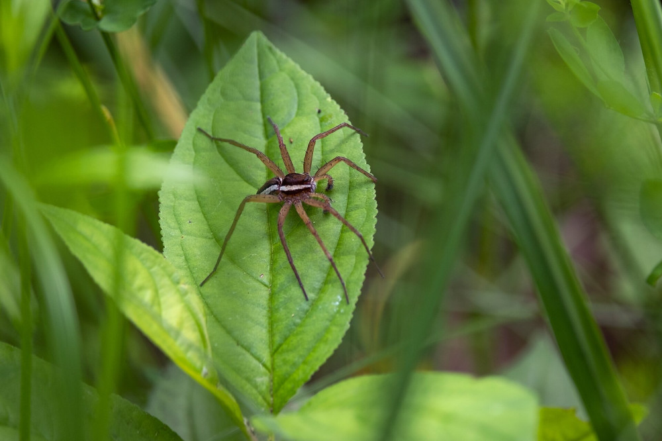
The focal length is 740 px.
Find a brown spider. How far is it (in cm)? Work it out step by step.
Position in the image: (296, 195)
Edge pixels: (267, 118), (347, 303)
Size in the image = sqrt((347 - 267)**2 + (303 - 118)**2) = 202 px
Real size ~ 4.2 cm
Distance = focal length * real size / size in the image = 740 * 4.2 / 202 = 15.4 cm
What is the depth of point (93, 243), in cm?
10.2
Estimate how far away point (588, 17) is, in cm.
11.5
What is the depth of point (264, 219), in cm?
13.6
